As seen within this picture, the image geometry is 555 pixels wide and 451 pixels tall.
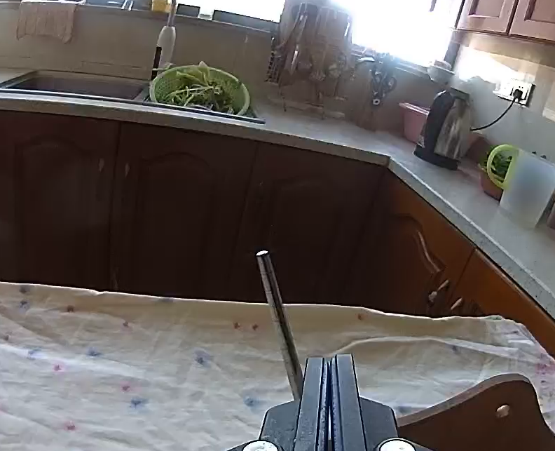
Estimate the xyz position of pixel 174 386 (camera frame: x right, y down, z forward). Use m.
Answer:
(-0.086, 0.129, 0.330)

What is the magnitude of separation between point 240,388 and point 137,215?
0.852 meters

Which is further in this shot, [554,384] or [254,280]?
[254,280]

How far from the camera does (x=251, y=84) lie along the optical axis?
149.0cm

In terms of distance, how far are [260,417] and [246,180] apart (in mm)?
846

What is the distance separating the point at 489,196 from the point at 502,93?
0.675m

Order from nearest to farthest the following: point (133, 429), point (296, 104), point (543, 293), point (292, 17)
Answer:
point (133, 429), point (543, 293), point (292, 17), point (296, 104)

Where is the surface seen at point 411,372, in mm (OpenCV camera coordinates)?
(136, 150, 411)

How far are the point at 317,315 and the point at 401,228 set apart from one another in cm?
67.1

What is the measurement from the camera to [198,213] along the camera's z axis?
1140 millimetres

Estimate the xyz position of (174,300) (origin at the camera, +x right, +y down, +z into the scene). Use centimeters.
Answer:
(-9.8, 6.9, 39.8)

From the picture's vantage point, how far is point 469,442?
0.146m

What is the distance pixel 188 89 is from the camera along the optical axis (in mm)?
1250

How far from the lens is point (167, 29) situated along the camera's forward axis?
1.292 m

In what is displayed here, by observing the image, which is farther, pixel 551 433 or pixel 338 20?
pixel 338 20

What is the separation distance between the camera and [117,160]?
1.037 meters

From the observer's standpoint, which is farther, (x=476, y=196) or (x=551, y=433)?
(x=476, y=196)

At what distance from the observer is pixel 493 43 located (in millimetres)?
1407

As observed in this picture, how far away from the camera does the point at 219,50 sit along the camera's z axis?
1.453 m

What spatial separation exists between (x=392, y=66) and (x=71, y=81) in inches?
43.34

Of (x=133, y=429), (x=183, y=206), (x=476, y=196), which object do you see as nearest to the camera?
(x=133, y=429)

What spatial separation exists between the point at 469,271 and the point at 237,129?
64.1cm

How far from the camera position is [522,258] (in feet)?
2.186
